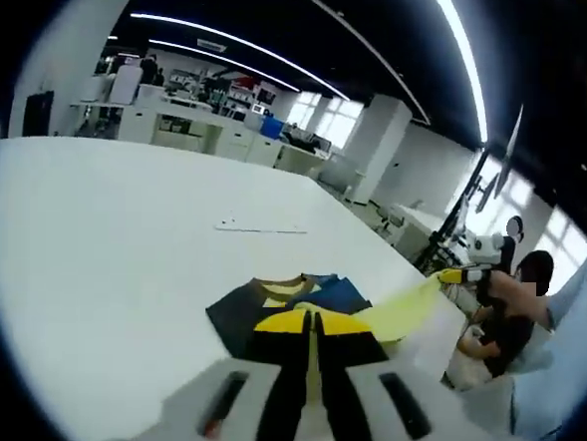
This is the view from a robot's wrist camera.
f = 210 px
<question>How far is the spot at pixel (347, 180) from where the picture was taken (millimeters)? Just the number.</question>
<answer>2929</answer>
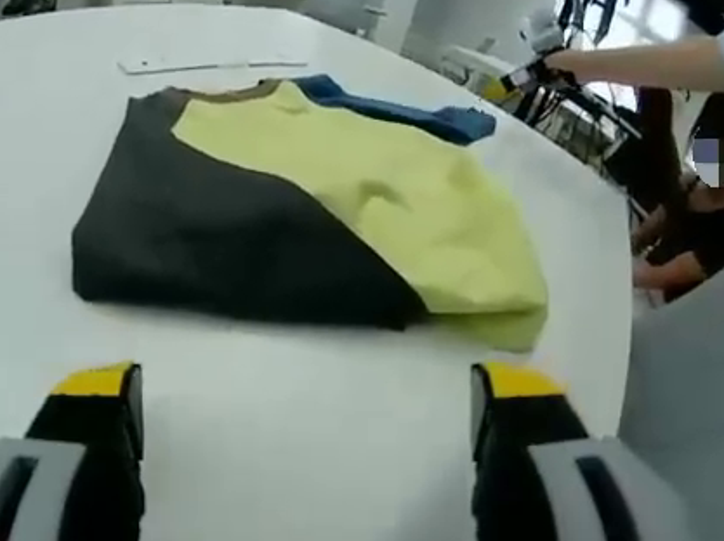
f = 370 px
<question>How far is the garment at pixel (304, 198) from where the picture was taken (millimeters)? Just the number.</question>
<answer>184</answer>
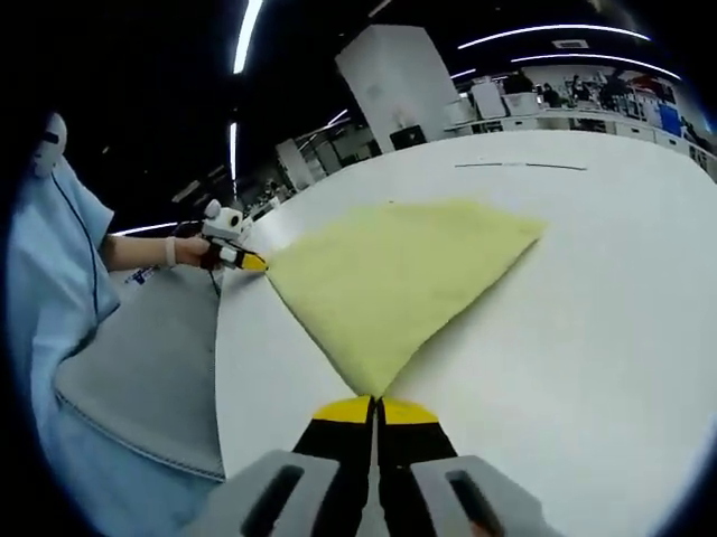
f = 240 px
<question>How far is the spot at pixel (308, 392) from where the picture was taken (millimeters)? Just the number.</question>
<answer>142</answer>
